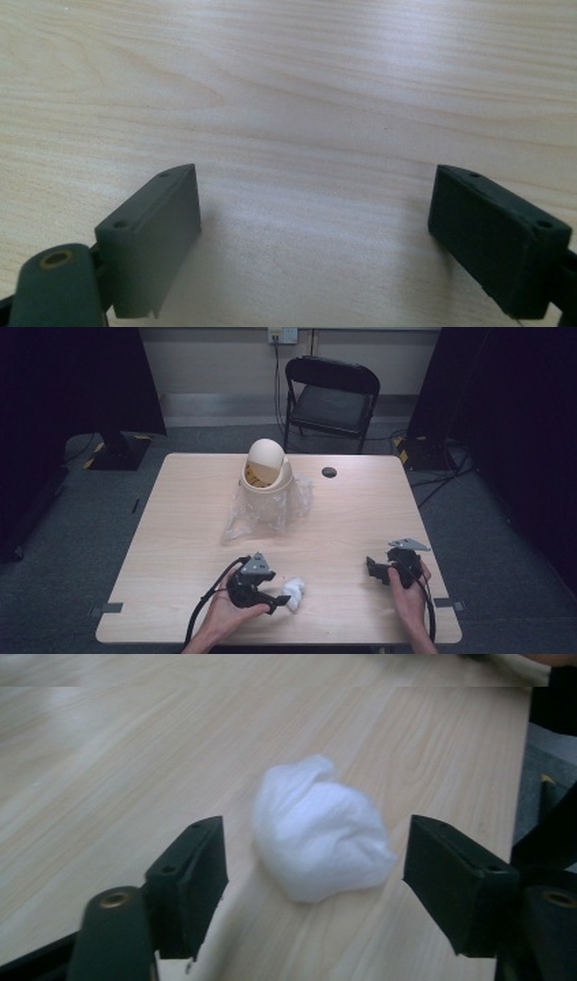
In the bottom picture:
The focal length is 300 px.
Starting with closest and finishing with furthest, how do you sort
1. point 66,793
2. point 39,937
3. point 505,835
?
point 39,937 → point 66,793 → point 505,835

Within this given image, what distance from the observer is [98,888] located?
0.413 feet

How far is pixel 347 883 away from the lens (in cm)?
13.4

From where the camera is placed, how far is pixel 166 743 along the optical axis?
6.73 inches

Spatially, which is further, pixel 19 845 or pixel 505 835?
pixel 505 835

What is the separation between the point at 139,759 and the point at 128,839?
0.161 ft

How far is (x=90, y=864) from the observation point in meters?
0.13

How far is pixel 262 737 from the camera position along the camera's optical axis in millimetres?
186

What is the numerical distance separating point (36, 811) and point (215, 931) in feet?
0.34

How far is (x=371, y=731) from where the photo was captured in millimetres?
206

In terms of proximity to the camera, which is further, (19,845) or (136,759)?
(136,759)

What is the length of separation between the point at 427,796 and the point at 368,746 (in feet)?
0.16

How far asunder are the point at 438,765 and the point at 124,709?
0.21 metres

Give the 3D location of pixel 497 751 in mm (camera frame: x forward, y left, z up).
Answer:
(219, -156, 49)

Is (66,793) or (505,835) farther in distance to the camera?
(505,835)

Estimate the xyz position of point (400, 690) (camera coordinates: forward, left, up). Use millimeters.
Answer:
(237, -90, 103)

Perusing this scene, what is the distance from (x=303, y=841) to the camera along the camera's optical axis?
12.4cm

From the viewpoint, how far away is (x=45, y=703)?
169mm

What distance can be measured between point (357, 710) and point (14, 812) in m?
0.21

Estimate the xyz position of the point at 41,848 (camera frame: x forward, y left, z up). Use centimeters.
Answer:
(13.0, 11.0, -1.4)

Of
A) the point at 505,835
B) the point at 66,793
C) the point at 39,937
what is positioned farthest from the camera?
the point at 505,835

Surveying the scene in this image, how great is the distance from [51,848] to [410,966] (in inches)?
6.66

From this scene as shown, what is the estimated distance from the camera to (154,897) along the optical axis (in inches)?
2.61
